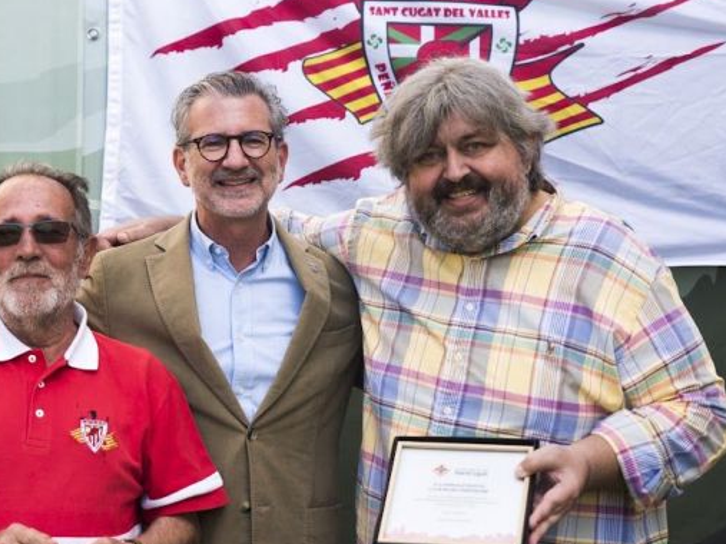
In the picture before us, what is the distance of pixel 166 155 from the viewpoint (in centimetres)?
407

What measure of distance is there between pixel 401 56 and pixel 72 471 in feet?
7.72

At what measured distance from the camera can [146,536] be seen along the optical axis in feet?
7.98

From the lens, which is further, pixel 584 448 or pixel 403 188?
pixel 403 188

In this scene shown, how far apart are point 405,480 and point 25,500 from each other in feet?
2.68

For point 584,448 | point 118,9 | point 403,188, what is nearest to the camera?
point 584,448

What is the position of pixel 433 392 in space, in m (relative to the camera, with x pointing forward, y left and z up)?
(2.71, -0.17, -0.29)

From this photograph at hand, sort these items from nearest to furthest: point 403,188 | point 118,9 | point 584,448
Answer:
point 584,448 → point 403,188 → point 118,9

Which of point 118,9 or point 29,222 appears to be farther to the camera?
point 118,9

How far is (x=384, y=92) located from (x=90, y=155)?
1.11m

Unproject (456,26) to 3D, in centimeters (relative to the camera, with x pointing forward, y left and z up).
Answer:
(423, -35, 92)

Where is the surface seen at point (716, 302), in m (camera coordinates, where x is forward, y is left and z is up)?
(4.49, -1.37, -0.12)

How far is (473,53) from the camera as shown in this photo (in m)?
4.24

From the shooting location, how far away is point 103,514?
2370 millimetres

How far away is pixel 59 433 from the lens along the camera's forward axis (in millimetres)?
2347

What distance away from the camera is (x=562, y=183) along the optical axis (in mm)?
4323

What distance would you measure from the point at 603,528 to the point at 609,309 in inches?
19.9

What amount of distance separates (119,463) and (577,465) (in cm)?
98

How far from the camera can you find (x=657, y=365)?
2597 millimetres

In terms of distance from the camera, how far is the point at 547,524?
2.37m

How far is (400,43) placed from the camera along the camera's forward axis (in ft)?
13.8

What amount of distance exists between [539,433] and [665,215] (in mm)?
1961

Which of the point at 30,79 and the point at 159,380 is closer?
the point at 159,380
